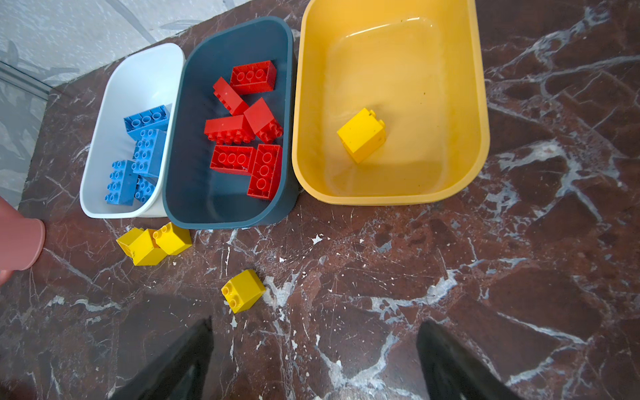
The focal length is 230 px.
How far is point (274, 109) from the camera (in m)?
0.323
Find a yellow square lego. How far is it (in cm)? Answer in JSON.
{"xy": [172, 238], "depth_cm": 30.6}
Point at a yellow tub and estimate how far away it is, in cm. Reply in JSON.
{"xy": [390, 57], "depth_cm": 28.0}
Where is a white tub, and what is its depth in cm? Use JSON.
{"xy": [143, 84], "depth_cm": 39.0}
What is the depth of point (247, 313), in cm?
27.5
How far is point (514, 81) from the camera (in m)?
0.233
